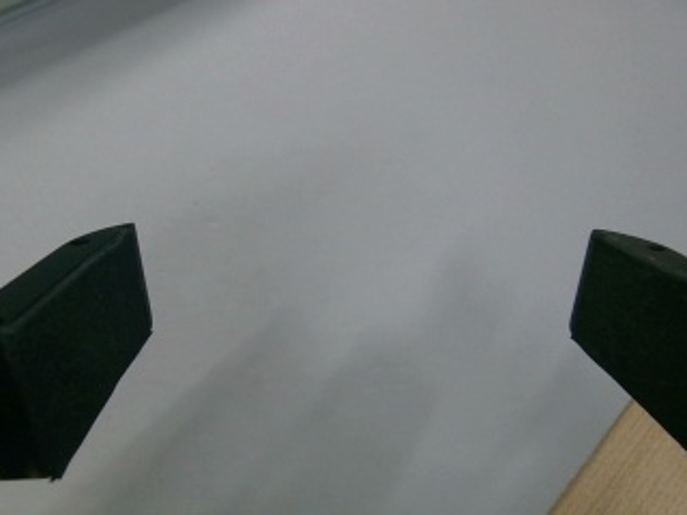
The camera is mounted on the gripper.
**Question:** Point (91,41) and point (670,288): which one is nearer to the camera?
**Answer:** Going with point (670,288).

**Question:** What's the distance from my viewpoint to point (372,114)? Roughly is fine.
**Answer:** It's about 7 inches away.

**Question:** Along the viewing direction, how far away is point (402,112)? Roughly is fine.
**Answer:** Estimated at 7 inches.

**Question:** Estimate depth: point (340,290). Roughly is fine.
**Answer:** Around 5 inches.

